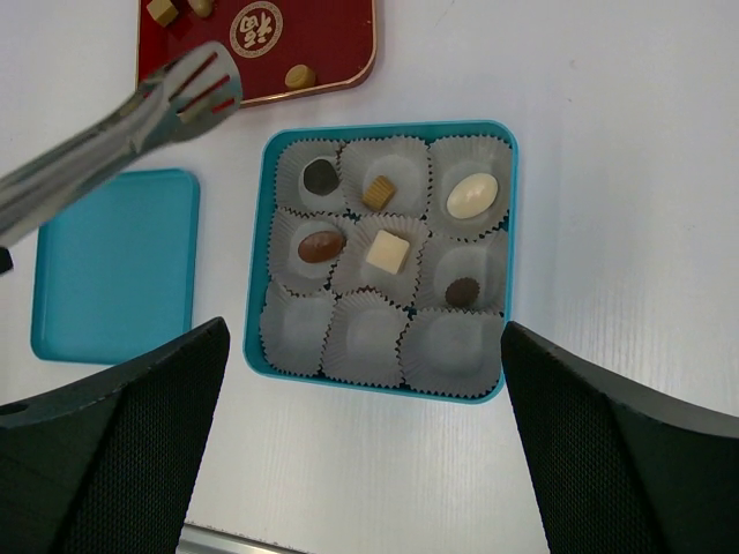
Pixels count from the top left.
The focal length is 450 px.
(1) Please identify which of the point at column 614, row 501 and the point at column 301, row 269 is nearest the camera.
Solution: The point at column 614, row 501 sits closer.
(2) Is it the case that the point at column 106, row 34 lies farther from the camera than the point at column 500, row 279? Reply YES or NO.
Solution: YES
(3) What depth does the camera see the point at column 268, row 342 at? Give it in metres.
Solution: Around 0.353 meters.
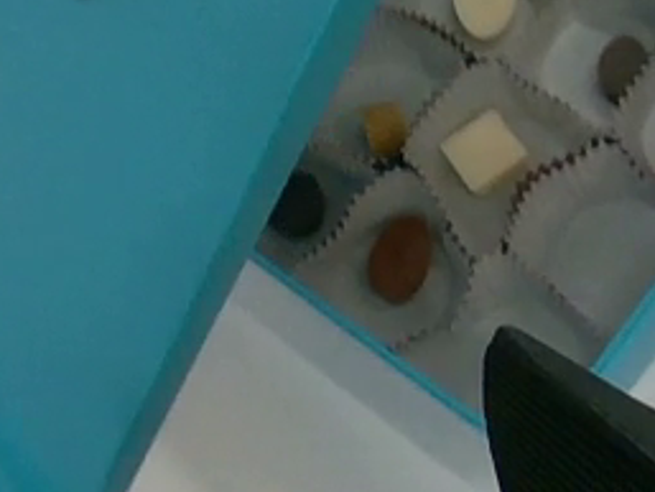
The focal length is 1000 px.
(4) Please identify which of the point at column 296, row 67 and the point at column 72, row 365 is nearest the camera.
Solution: The point at column 296, row 67 sits closer.
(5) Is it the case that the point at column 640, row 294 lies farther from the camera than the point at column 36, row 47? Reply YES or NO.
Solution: YES
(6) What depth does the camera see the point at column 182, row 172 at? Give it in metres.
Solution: Around 0.202 meters.
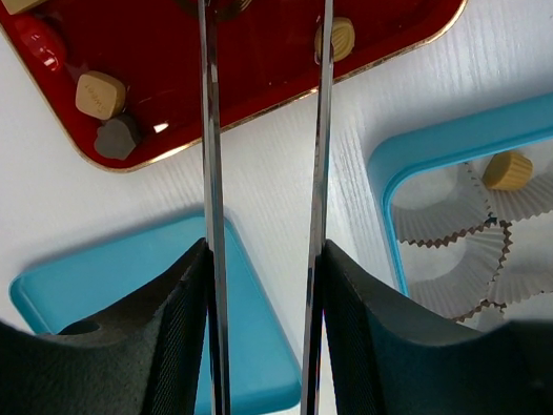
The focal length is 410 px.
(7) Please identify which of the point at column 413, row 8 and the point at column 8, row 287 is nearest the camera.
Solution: The point at column 413, row 8 sits closer.
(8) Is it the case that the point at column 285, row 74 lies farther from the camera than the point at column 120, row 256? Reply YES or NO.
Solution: NO
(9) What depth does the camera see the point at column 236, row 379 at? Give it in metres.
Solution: Around 0.345 meters.
